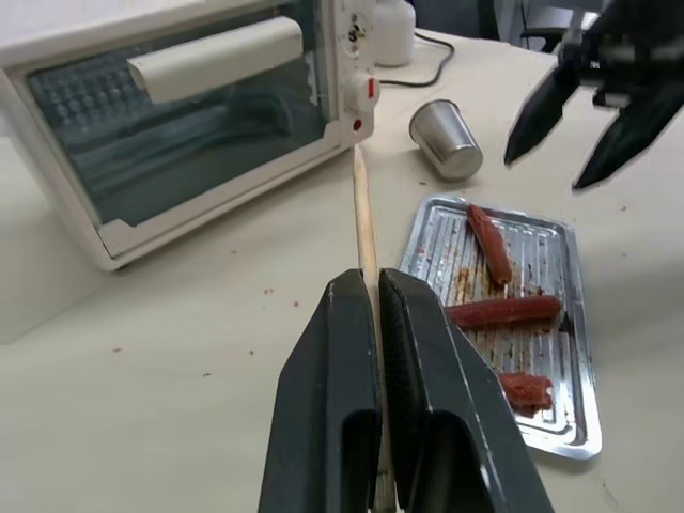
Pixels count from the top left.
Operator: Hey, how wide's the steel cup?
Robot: 5.3 cm
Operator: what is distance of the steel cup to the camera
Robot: 42.5 cm
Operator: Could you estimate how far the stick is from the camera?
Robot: 13.7 cm
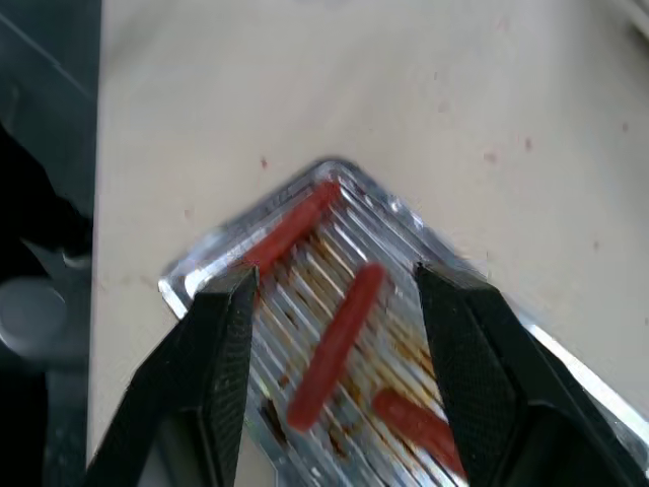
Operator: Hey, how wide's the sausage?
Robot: 1.6 cm
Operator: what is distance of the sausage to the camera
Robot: 19.5 cm
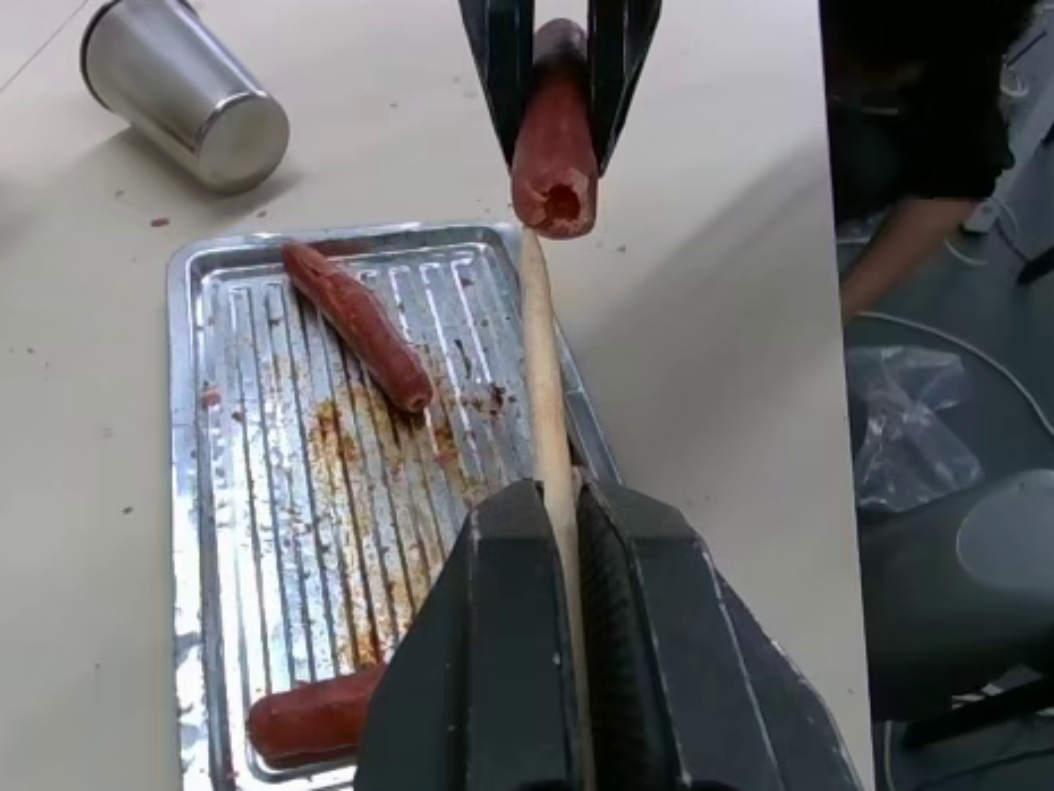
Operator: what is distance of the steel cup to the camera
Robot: 35.7 cm
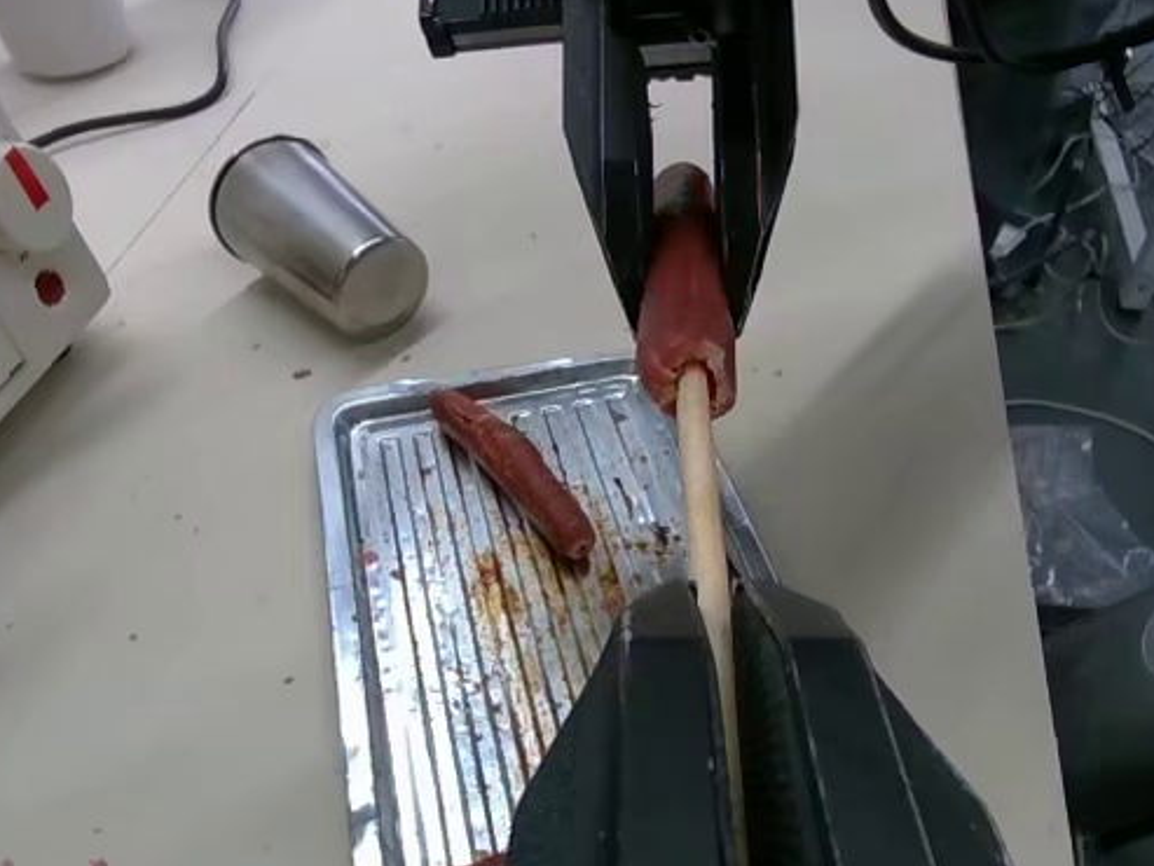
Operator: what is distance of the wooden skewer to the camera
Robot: 11.0 cm
